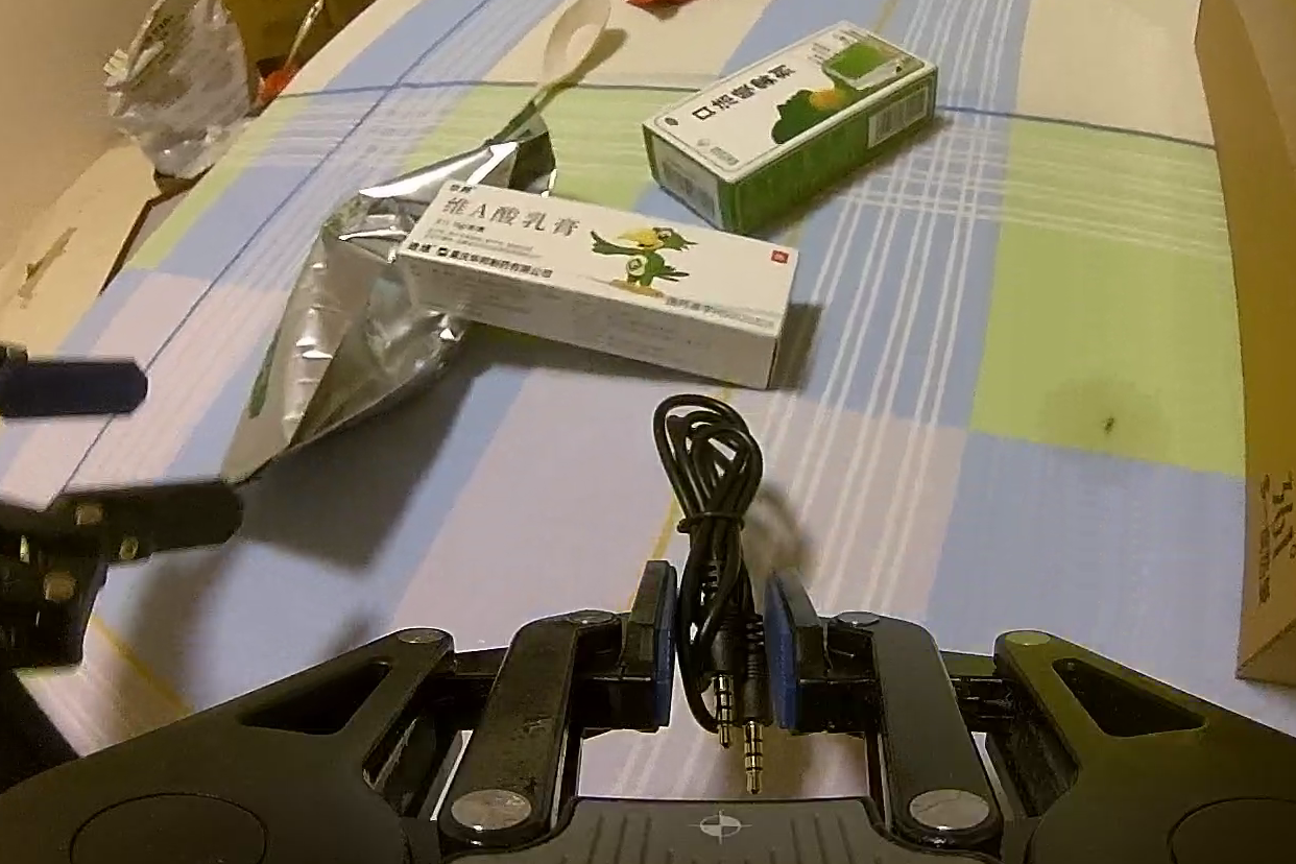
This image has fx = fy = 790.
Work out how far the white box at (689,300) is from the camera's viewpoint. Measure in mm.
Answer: Approximately 230mm.
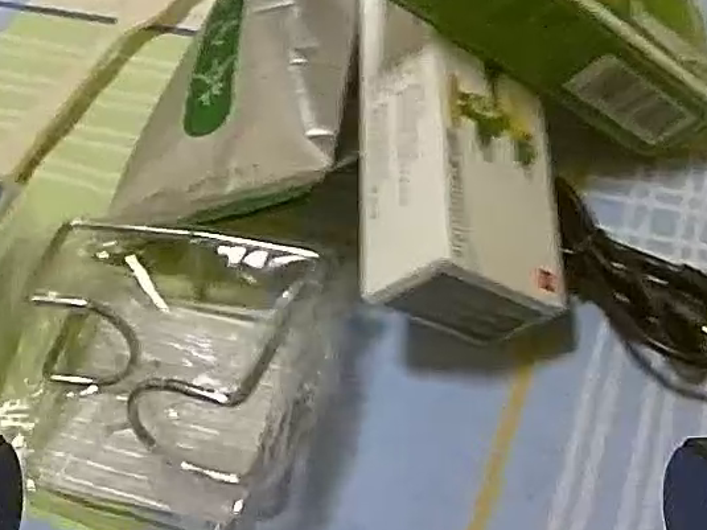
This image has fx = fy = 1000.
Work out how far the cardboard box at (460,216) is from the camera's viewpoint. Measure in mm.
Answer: Approximately 208mm.
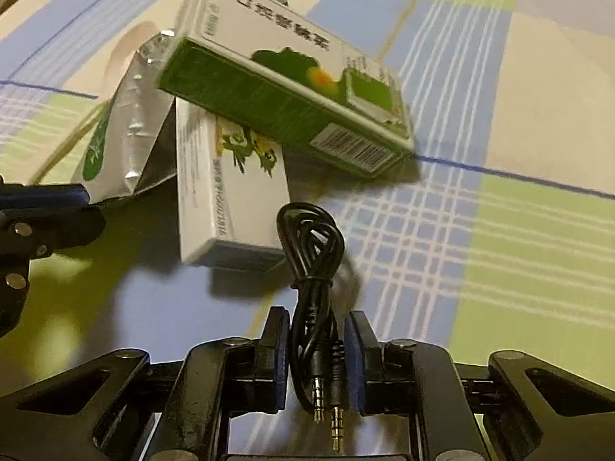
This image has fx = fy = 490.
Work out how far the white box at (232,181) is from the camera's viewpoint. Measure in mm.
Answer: Approximately 186mm.
